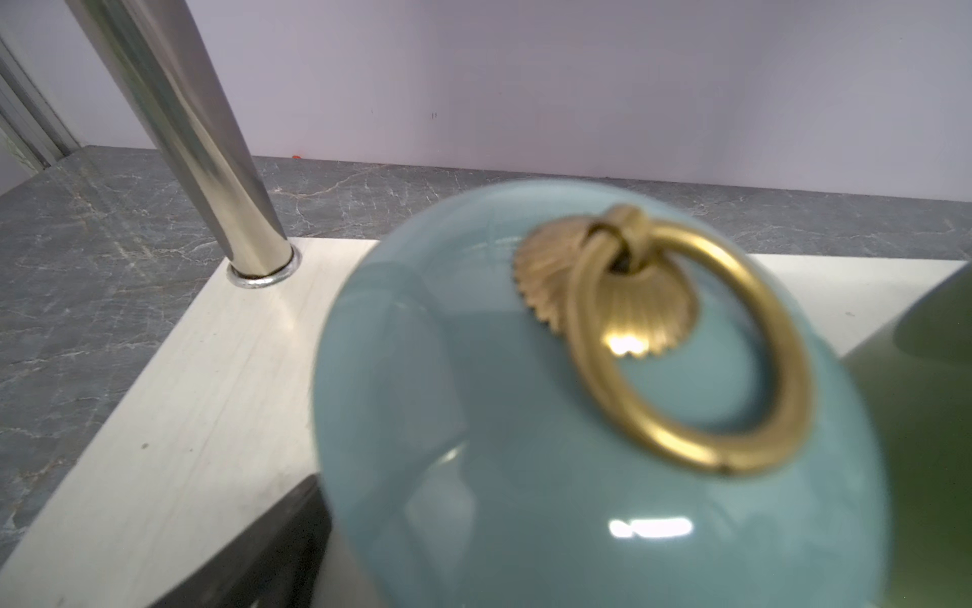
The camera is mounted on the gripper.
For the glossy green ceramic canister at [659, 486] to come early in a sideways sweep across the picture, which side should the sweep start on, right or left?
right

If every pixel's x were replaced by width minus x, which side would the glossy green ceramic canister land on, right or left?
left

